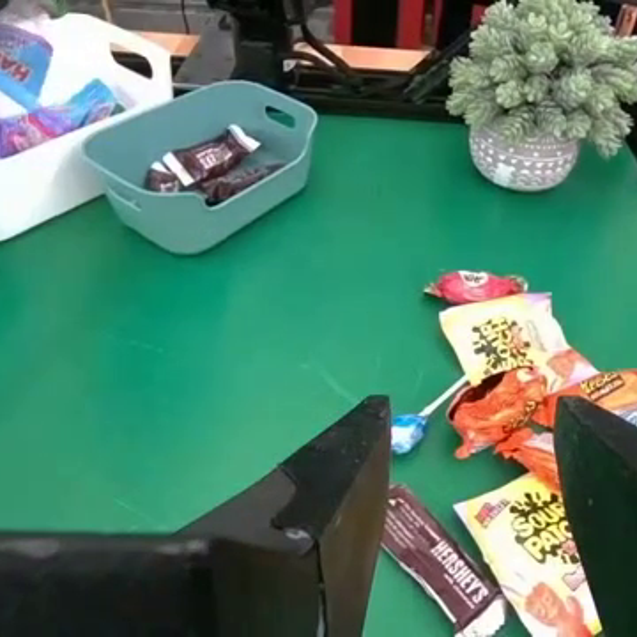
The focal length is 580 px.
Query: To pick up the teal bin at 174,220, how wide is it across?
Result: approximately 162 millimeters
